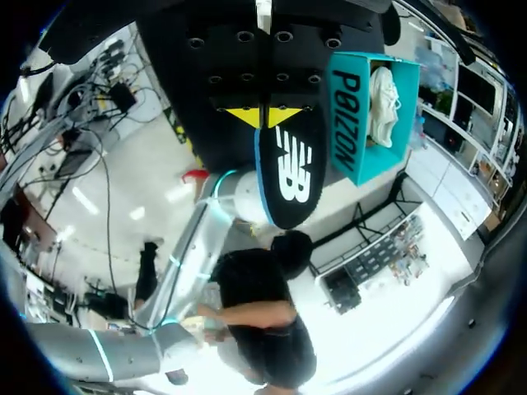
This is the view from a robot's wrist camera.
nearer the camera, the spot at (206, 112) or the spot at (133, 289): the spot at (206, 112)
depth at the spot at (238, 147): 0.48 m
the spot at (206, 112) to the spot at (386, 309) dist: 3.06 m
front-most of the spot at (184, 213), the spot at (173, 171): the spot at (173, 171)
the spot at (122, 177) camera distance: 1.09 m
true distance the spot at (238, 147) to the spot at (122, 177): 1.26 m
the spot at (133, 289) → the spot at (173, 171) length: 2.91 m
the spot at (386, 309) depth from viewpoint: 1.66 m
